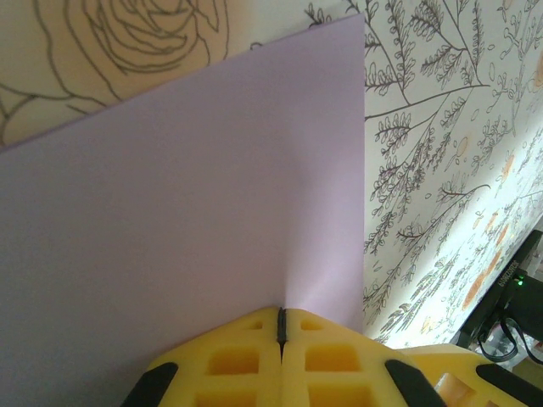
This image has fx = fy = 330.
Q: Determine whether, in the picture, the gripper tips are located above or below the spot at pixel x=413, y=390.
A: Above.
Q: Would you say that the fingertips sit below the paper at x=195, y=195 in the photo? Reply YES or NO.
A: YES.
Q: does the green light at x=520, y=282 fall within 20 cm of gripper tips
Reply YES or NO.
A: NO.
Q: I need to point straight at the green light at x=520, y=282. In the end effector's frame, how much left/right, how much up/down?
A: 27.5 cm right, then 16.9 cm down.
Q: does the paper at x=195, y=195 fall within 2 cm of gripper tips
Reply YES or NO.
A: NO.
